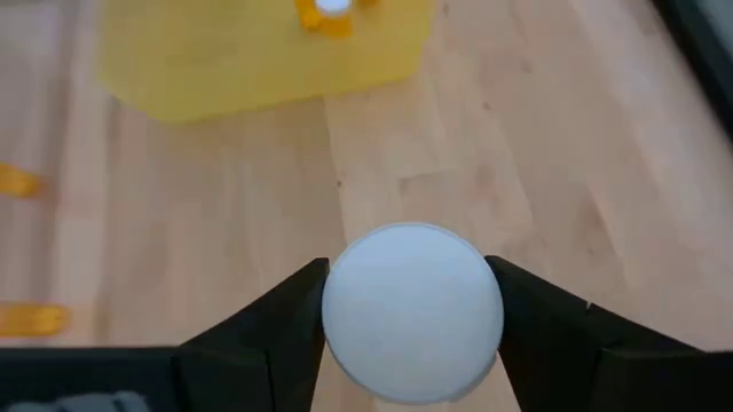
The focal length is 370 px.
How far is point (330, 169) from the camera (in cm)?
30.3
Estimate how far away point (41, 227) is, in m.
0.308
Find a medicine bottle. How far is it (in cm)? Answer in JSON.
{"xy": [412, 311], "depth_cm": 8.8}
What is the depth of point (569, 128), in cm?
29.7
